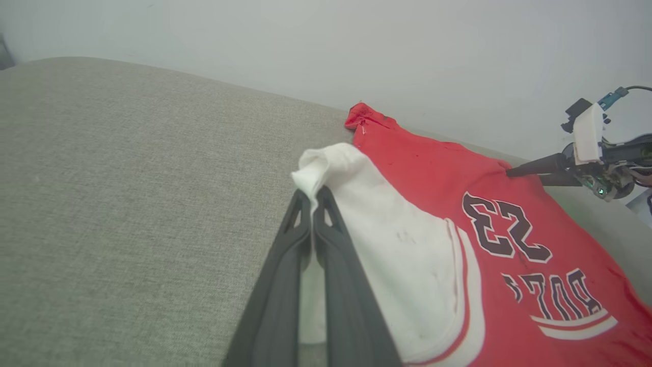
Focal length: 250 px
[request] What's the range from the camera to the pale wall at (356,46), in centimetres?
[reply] Approximately 51.2 centimetres.
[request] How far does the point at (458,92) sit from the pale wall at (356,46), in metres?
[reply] Approximately 0.272 metres.
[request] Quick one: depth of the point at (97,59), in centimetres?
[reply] Approximately 33.3 centimetres.
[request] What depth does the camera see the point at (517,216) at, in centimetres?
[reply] Approximately 29.0 centimetres.
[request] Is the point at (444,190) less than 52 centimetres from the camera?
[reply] Yes.
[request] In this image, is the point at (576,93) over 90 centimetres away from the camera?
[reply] No.
